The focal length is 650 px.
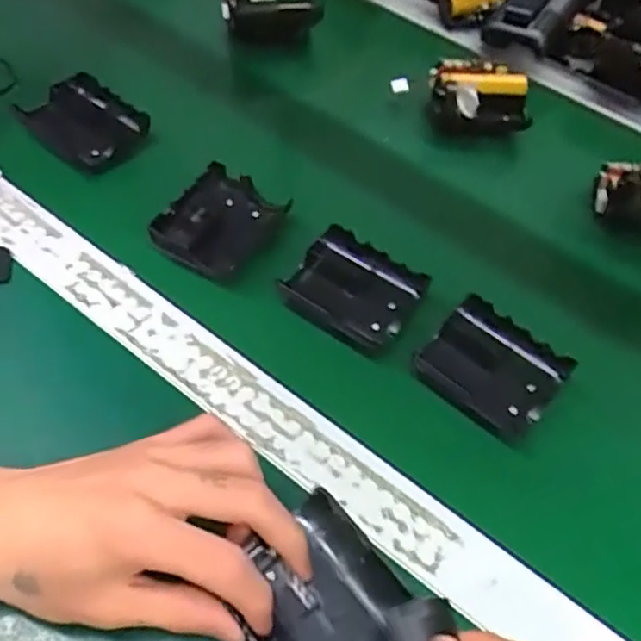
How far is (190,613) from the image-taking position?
0.280 m

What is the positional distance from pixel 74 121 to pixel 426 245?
28.0 centimetres

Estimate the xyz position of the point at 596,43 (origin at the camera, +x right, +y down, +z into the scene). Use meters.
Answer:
(0.261, -0.262, 0.610)

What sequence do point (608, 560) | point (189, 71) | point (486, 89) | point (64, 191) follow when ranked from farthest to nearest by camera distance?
point (189, 71) → point (486, 89) → point (64, 191) → point (608, 560)

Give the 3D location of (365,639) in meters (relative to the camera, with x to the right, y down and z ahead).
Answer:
(0.021, 0.150, 0.303)

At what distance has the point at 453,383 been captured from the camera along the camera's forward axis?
0.388 metres

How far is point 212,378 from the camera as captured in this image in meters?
0.382

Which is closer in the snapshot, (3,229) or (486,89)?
(3,229)

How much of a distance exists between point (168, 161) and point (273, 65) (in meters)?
0.188

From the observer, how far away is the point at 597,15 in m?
0.617

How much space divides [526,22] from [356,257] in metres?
0.314

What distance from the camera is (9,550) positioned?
26.8cm

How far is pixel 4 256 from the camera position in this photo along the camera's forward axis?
0.409m

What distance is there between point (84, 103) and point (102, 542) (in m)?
0.363

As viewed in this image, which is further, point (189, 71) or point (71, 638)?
point (189, 71)

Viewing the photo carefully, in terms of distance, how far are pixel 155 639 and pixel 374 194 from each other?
339 mm

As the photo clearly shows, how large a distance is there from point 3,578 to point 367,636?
162 millimetres

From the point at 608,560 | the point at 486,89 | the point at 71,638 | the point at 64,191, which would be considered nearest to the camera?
the point at 71,638

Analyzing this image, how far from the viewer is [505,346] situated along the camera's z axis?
40.5cm

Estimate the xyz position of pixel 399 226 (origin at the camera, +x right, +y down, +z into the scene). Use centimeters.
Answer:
(5.9, -7.1, 48.6)

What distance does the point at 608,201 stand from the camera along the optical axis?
1.577 ft

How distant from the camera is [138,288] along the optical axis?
1.362 feet
